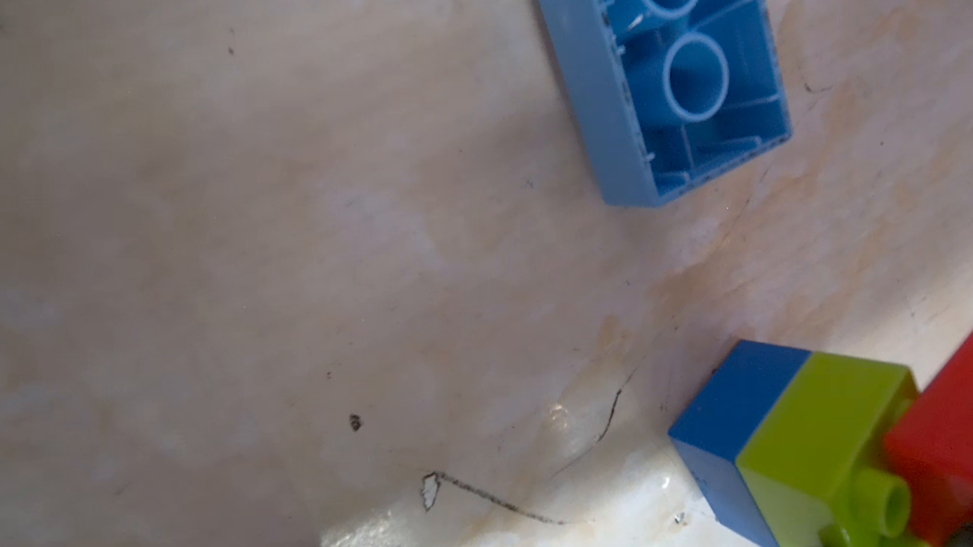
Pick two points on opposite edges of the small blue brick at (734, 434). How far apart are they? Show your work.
Physical size ~ 4.3 cm
Edge pixels: (722, 524), (747, 341)
Size in pixels = sqrt((747 - 722)**2 + (524 - 341)**2) = 185 px
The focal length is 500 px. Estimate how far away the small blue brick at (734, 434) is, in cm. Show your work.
Distance from the camera = focal length * physical size / size in pixels = 500 * 4.3 / 185 = 11.6 cm
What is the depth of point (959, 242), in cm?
15.1
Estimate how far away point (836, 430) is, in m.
0.093
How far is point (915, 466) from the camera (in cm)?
8.2
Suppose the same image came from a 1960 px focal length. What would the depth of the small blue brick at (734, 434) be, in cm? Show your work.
Distance from the camera = focal length * physical size / size in pixels = 1960 * 4.3 / 185 = 45.6 cm
